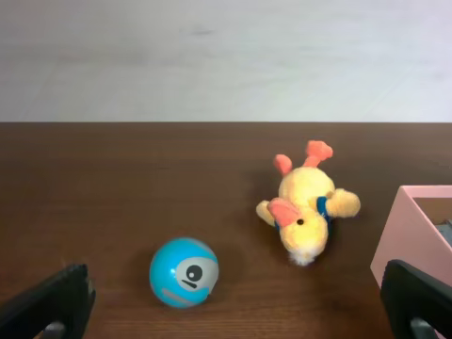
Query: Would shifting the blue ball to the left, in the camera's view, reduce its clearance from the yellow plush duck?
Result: No.
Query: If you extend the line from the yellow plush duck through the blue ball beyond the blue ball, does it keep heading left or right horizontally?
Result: Left.
